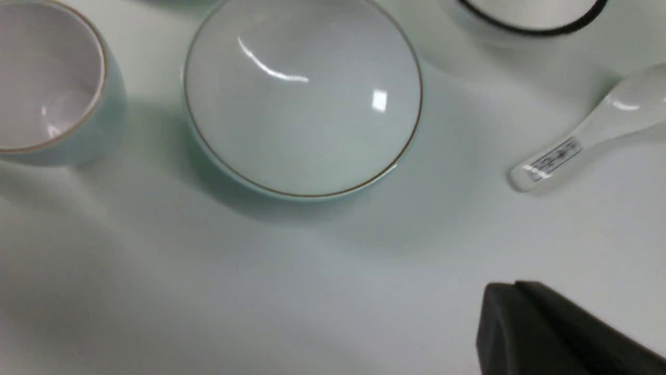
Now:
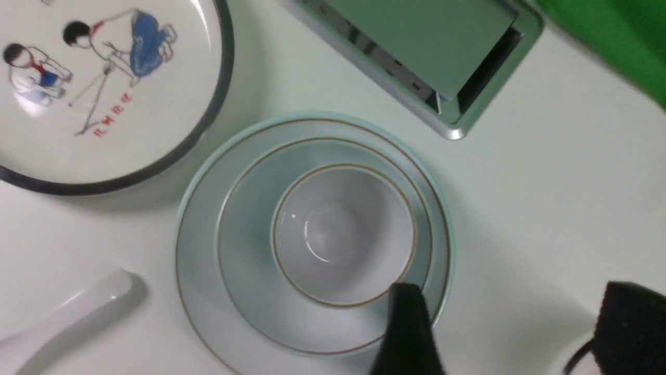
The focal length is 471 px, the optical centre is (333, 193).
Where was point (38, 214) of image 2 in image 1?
out of view
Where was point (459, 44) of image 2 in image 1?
out of view
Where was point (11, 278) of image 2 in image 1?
out of view
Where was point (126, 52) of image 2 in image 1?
out of view
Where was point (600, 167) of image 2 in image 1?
out of view
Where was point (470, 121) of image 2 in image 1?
out of view
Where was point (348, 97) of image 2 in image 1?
out of view
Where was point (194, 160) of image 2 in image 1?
out of view
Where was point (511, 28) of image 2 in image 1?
out of view
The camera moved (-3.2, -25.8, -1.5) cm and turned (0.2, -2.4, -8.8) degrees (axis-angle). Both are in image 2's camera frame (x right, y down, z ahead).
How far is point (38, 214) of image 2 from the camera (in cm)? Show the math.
Same point in image 1: out of view, so can't triangulate
Depth ~ 30.0 cm
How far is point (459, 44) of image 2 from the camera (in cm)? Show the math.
Same point in image 1: out of view, so can't triangulate
Depth ~ 33.8 cm
